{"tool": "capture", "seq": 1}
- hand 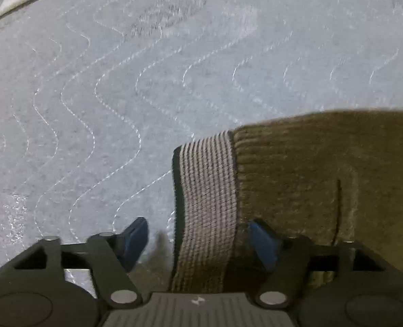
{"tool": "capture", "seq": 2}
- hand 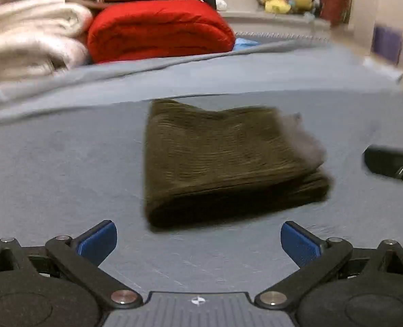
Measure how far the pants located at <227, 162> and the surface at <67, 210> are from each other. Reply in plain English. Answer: Around 29.0 centimetres, point to point.
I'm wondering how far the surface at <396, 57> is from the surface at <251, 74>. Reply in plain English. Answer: Somewhere around 119.7 centimetres.
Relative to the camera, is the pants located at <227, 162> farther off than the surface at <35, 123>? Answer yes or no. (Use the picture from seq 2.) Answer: no
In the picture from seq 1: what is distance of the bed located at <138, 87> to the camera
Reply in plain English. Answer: Close to 27.1 centimetres.
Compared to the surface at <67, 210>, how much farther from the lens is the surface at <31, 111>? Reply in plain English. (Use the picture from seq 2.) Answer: Roughly 28.1 centimetres farther from the camera.
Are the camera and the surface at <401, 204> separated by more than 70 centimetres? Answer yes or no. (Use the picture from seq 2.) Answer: no
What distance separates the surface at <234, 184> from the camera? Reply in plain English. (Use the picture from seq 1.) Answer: It's 15.8 centimetres away.
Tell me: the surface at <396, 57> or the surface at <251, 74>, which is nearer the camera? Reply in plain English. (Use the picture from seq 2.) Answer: Looks like the surface at <251, 74>.
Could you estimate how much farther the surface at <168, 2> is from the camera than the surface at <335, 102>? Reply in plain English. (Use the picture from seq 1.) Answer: 7.4 centimetres behind.
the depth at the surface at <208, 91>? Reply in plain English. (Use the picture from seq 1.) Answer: The camera is 26.0 centimetres from the surface at <208, 91>.
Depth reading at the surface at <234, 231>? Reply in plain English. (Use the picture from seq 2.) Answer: That's 37.4 centimetres.
